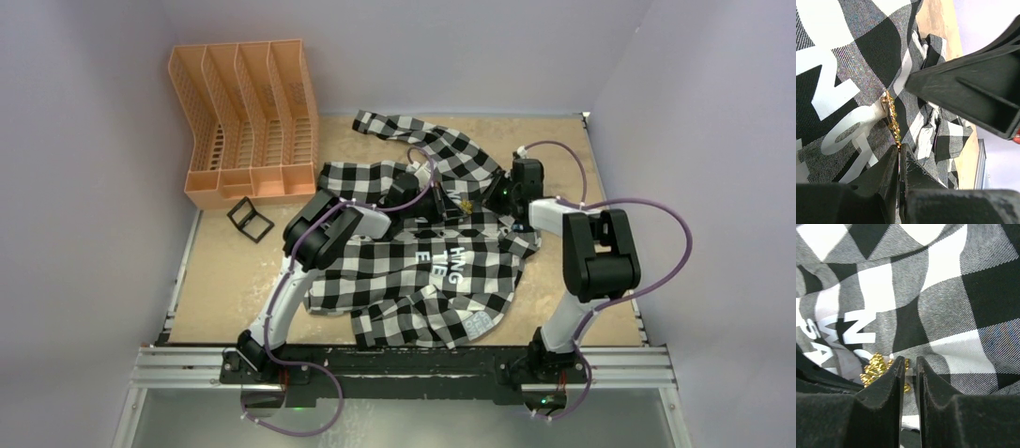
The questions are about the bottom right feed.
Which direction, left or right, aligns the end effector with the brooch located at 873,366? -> left
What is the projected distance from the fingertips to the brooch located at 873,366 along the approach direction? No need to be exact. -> 12 mm
